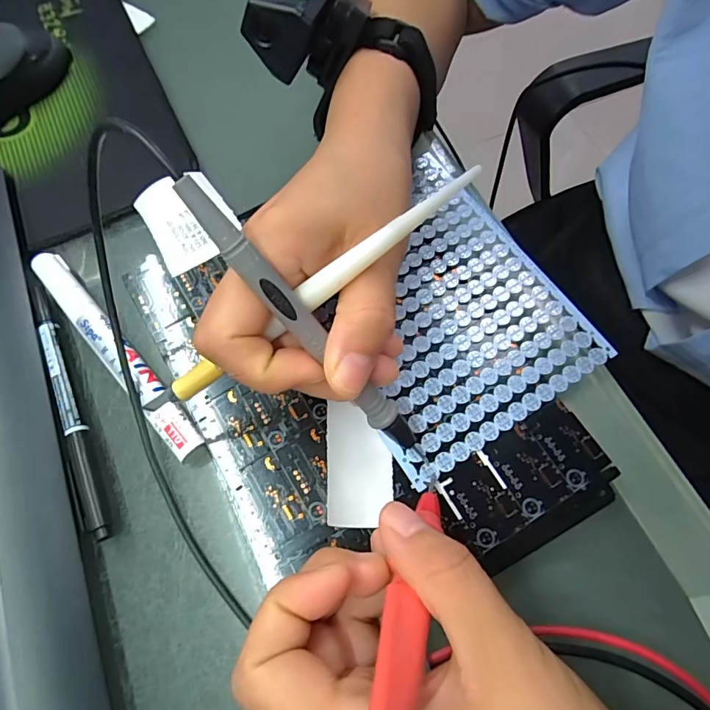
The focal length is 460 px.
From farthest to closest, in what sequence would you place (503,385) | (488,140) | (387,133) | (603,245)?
(488,140), (603,245), (503,385), (387,133)

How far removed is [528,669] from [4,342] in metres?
0.261

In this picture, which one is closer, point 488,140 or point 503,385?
point 503,385

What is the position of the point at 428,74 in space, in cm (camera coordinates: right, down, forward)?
(3.7, -14.2, 23.1)

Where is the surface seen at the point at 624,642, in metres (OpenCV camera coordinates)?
(0.107, 0.114, 0.182)

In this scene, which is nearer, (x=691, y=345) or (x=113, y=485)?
(x=113, y=485)

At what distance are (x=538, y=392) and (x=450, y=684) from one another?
12.9 cm

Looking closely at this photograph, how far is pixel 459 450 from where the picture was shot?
0.206 m

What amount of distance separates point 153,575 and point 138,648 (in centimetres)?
2.8

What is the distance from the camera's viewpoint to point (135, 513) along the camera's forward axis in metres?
0.212

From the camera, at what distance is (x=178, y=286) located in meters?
0.241

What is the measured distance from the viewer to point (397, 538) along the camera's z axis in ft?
0.480

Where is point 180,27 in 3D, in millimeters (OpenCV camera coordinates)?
(-133, -250, 348)

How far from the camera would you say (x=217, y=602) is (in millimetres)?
197

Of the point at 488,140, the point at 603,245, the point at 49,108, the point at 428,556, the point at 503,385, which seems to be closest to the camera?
the point at 428,556

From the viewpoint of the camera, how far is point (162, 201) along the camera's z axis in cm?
25.2

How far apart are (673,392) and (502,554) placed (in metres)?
0.230

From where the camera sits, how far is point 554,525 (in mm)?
197

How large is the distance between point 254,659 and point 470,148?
141.5cm

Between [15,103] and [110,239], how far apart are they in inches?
5.02

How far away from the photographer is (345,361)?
157 millimetres

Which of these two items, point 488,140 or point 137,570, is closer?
point 137,570

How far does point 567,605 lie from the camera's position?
193mm
